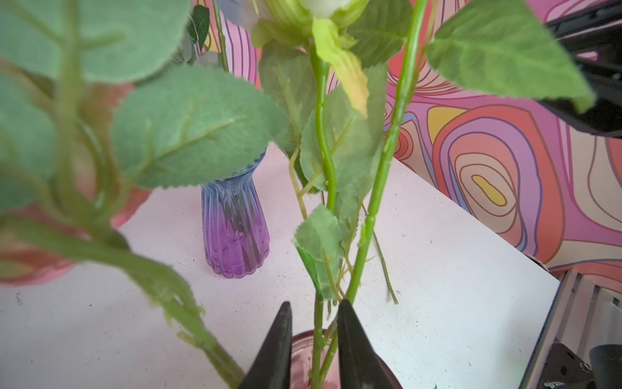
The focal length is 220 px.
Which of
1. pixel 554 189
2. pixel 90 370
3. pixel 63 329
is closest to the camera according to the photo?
pixel 90 370

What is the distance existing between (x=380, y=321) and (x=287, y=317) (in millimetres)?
330

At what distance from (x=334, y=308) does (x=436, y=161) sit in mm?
576

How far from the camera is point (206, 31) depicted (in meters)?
0.182

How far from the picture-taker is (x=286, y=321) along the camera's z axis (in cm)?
7.9

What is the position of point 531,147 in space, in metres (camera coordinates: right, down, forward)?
(0.468, -0.087, 0.466)

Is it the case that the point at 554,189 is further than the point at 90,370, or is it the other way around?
the point at 554,189

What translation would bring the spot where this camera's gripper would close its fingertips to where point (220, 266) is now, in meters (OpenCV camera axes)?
(-0.149, 0.064, 0.257)

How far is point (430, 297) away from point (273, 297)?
27.6 centimetres

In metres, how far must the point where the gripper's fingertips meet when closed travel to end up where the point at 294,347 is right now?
0.163

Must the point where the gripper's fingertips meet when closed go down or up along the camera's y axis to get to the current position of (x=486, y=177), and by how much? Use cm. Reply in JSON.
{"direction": "up", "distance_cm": 8.4}

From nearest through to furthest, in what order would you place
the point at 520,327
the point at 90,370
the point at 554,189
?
the point at 90,370 < the point at 520,327 < the point at 554,189

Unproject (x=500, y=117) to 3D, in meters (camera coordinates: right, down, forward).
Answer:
(0.424, -0.156, 0.491)

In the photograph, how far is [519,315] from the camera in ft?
1.278

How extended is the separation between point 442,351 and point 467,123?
484mm

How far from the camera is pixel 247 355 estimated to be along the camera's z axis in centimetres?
29.8

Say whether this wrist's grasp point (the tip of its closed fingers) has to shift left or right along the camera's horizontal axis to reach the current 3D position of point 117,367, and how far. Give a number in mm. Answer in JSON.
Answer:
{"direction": "left", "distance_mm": 245}

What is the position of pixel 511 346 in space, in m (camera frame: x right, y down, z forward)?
(0.322, 0.236, 0.352)

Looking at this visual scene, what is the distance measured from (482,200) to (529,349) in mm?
327

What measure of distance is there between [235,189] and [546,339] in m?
0.551

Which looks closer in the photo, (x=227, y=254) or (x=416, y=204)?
(x=227, y=254)

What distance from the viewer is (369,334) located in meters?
0.335

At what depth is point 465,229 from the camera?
20.19 inches

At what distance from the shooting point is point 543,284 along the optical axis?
43.9cm

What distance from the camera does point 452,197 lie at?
2.106 ft

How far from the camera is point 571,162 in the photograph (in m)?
0.425

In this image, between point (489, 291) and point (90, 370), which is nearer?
point (90, 370)
